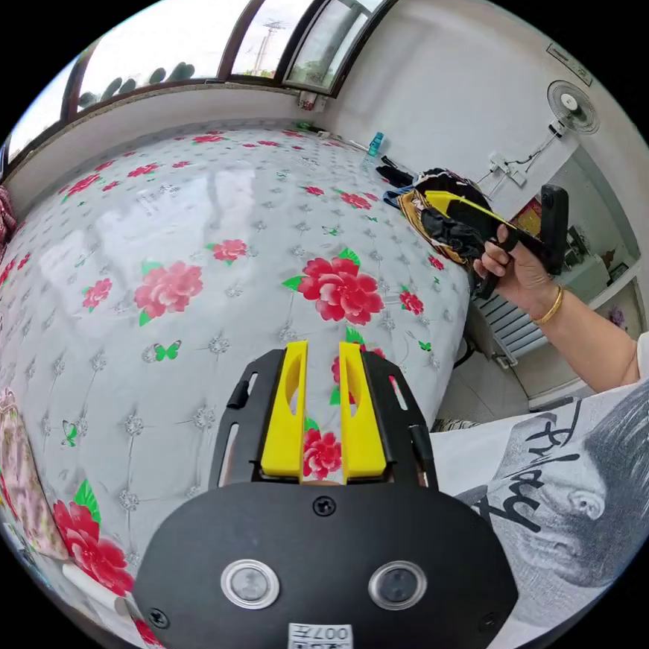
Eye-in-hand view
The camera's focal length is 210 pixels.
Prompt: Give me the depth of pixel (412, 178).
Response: Around 1014 mm.

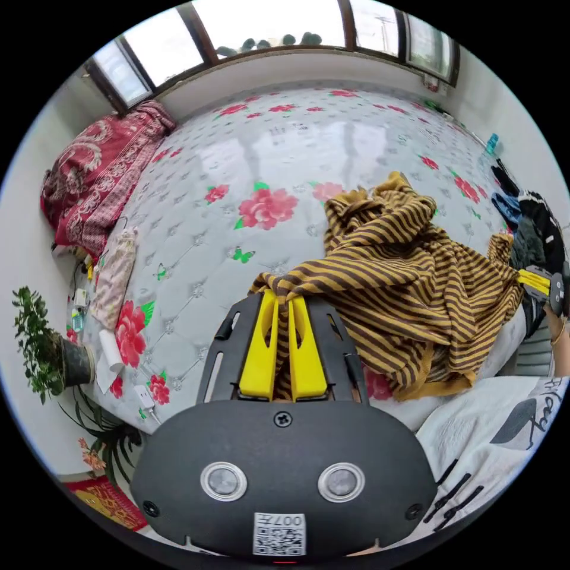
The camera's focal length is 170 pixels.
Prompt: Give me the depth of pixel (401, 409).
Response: Around 203 mm.

